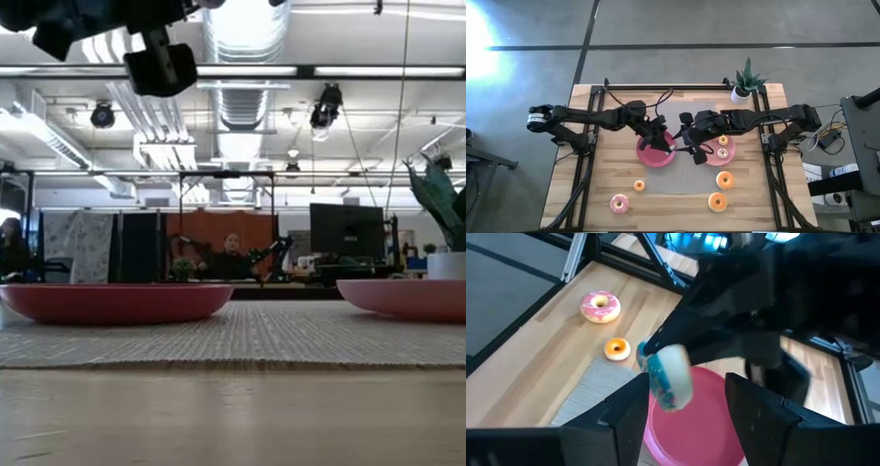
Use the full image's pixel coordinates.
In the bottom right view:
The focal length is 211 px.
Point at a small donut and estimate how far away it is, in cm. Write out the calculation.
Position in the image: (667, 380)
Edge pixels: (660, 349), (677, 410)
Apparent span = √((677 − 660)² + (410 − 349)²) = 63 px
Real span ≈ 3.3 cm
Distance = focal length × real span ÷ apparent span = 211 × 3.3 ÷ 63 = 11.1 cm
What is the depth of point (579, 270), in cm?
53.0
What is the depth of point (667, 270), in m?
0.527
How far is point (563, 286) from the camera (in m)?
0.491
